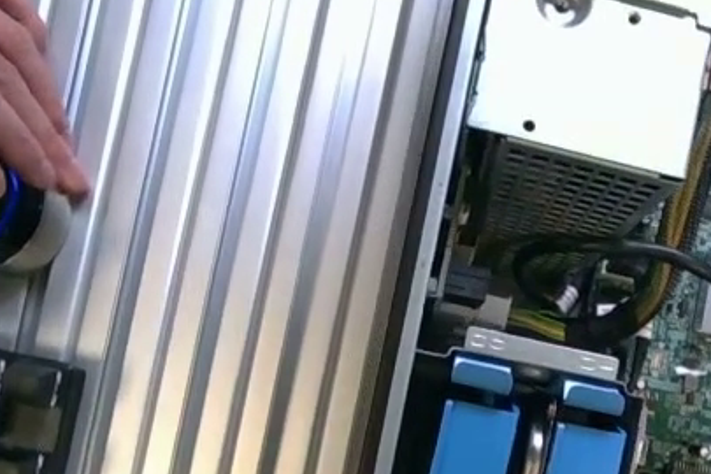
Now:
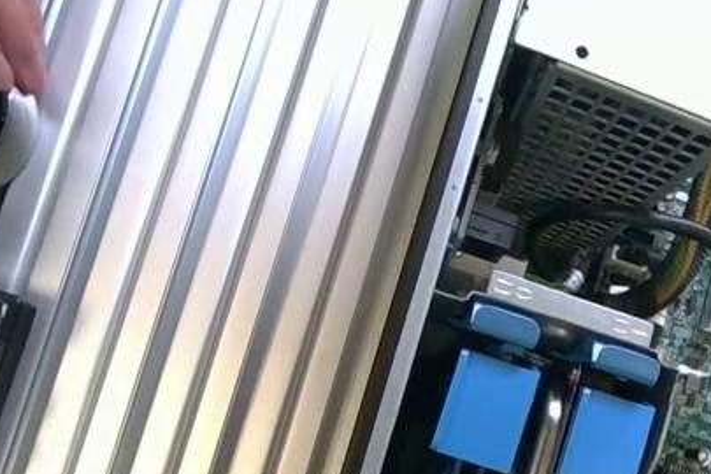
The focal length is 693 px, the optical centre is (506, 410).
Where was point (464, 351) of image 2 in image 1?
[448, 401]
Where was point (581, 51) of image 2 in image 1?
[529, 125]
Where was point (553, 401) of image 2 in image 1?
[536, 433]
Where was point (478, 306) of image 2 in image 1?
[458, 360]
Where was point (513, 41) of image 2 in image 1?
[466, 124]
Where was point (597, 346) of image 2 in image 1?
[568, 384]
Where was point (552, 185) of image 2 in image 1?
[529, 223]
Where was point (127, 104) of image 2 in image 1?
[146, 176]
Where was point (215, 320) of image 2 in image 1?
[243, 365]
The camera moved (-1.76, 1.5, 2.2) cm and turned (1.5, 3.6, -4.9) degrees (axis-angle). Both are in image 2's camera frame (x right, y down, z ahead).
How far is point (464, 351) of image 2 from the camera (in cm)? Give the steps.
Same point in image 1: (448, 401)
Lens distortion: small
Without the rotation = (448, 401) rotated by (-1.5, -3.6, 4.9) degrees = (404, 412)
Shift in y = 412 - 351 = 61 px
Pixels from centre = 412 - 410 = 2 px
Depth = (focal length × move down - pixels from centre × move ahead) / shift = (693 × 1.5 - 2 × 2.2) / 61 = (1039.5 - 4.4) / 61 = 1035.1 / 61 = 17.0 cm
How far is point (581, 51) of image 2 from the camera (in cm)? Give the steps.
Same point in image 1: (529, 125)
Lens distortion: small
Without the rotation = (529, 125) rotated by (-1.5, -3.6, 4.9) degrees = (509, 147)
Shift in y = 147 - 51 = 96 px
Pixels from centre = 147 - 410 = -263 px
Depth = (focal length × move down - pixels from centre × move ahead) / shift = (693 × 1.5 - (-263) × 2.2) / 96 = (1039.5 - (-578.6)) / 96 = 1618.1 / 96 = 16.9 cm
